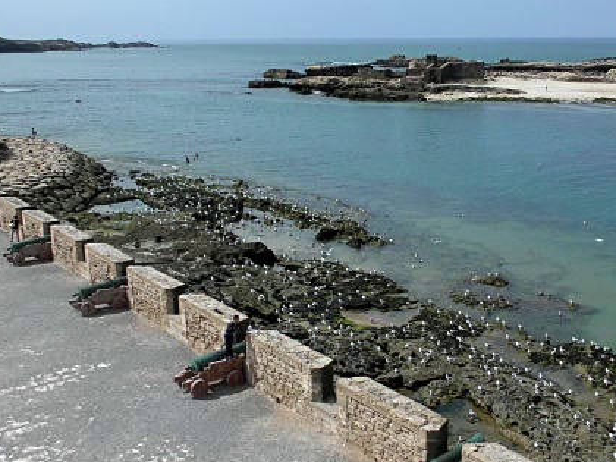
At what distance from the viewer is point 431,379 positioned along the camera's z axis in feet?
46.3

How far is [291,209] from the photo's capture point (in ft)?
97.5

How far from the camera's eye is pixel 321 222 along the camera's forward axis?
90.3 feet

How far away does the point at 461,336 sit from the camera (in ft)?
54.5

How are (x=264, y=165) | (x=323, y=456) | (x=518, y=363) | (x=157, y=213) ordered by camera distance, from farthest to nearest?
(x=264, y=165) > (x=157, y=213) > (x=518, y=363) > (x=323, y=456)

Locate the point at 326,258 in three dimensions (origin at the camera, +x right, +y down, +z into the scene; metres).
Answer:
(0.61, 0.92, 23.00)

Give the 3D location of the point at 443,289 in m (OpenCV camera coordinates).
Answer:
(3.96, 1.71, 20.03)

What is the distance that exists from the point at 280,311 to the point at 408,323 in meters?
3.26

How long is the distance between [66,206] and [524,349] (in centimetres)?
2066

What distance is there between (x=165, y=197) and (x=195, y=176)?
21.0 ft

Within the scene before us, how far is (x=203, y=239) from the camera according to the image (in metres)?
24.0

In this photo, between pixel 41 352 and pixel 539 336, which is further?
pixel 539 336

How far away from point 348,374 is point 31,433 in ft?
20.0

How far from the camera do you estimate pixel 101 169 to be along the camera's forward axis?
3877cm

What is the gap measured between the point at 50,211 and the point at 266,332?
19.4 meters

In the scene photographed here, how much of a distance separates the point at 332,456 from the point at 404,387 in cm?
475

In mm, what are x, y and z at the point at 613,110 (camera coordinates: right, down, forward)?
(29411, -11608, 64864)

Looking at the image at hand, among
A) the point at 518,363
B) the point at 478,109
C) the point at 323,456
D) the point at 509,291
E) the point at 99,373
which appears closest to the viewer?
the point at 323,456

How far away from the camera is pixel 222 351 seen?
1146 cm

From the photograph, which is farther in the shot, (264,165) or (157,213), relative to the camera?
(264,165)

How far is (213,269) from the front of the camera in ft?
68.6

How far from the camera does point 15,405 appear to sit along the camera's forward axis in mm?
11173

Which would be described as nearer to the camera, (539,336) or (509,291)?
(539,336)
